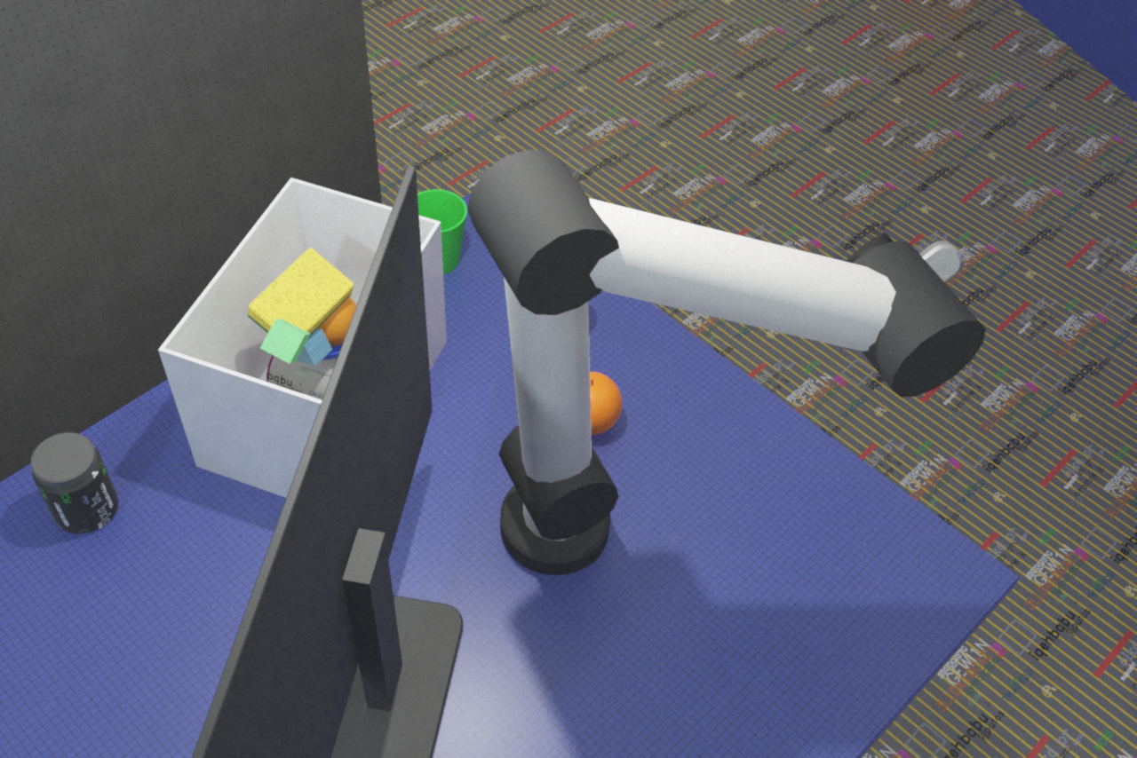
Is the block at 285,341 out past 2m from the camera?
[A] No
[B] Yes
[A] No
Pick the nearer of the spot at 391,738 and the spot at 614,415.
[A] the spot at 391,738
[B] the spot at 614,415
[A] the spot at 391,738
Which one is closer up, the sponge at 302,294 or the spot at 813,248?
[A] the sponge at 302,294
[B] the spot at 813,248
[A] the sponge at 302,294
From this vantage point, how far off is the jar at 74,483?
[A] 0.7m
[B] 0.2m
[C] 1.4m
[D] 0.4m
[C] 1.4m
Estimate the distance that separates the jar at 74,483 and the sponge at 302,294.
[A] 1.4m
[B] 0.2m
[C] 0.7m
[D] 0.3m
[D] 0.3m
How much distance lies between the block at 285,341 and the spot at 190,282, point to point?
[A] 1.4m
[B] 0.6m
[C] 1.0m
[B] 0.6m
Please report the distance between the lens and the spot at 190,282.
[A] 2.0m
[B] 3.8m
[A] 2.0m
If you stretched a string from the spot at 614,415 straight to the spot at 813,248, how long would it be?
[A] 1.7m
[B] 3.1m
[A] 1.7m
